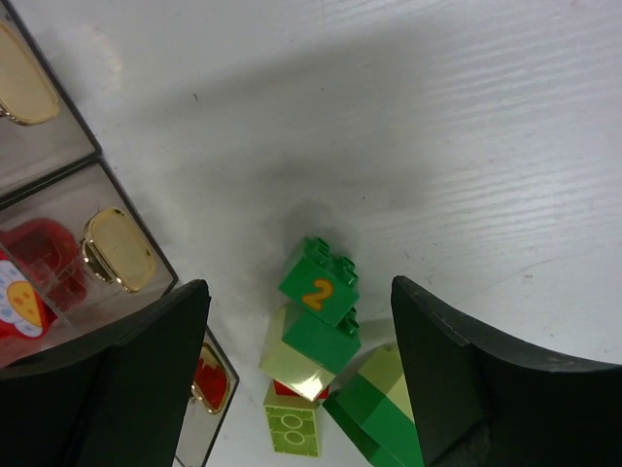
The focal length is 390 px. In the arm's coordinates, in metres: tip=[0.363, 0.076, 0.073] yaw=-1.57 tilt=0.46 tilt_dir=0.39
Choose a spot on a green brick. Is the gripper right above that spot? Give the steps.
Green brick: at (321, 281)
Going straight down, the gripper lands at: (312, 253)
Gap right in the picture ≈ 0.005 m
Gap up in the picture ≈ -0.011 m
Picture right, in the arm's axes = (cos(yaw), sin(yaw)) = (cos(-1.57), sin(-1.57)) = (0.001, -1.000)
Picture up, in the arm's axes = (-sin(yaw), cos(yaw)) = (1.000, 0.001)
Move = gap right × picture right + gap up × picture up = 0.005 × (0.001, -1.000) + (-0.011) × (1.000, 0.001) = (-0.011, -0.005) m
New position = tip + move = (0.363, 0.076) + (-0.011, -0.005) = (0.352, 0.071) m
Length of the move = √((-0.011)² + (-0.005)²) = 0.012 m
Lined up (within 0.02 m)? 0.012 < 0.02, so yes
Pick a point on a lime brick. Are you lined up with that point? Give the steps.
Lime brick: at (293, 415)
Going straight down, the gripper lands at: (312, 253)
Gap right in the picture ≈ -0.015 m
Gap up in the picture ≈ -0.118 m
Picture right, in the arm's axes = (cos(yaw), sin(yaw)) = (cos(-1.57), sin(-1.57)) = (0.001, -1.000)
Picture up, in the arm's axes = (-sin(yaw), cos(yaw)) = (1.000, 0.001)
Move = gap right × picture right + gap up × picture up = -0.015 × (0.001, -1.000) + (-0.118) × (1.000, 0.001) = (-0.118, 0.015) m
New position = tip + move = (0.363, 0.076) + (-0.118, 0.015) = (0.245, 0.091) m
Length of the move = √((-0.118)² + 0.015²) = 0.119 m
Lined up (within 0.02 m)? 0.119 ≥ 0.02, so no
